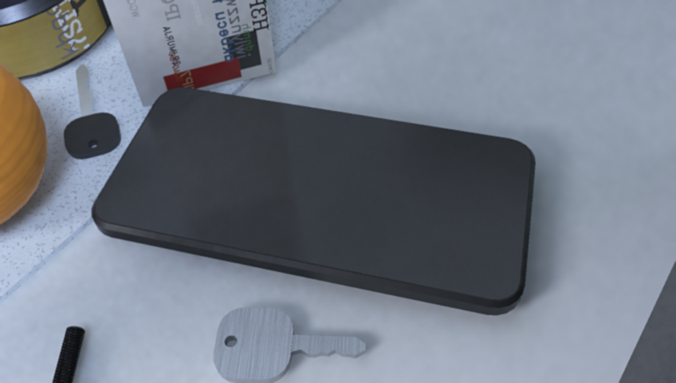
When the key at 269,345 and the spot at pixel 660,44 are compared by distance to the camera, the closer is the key at 269,345.
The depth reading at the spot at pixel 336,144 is 240 millimetres.
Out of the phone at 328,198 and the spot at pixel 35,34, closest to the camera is the phone at 328,198.
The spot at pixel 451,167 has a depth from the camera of 231 millimetres.
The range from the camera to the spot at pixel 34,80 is 280 millimetres.
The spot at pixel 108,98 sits 272 millimetres from the camera.
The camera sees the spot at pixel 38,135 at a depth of 216 millimetres.
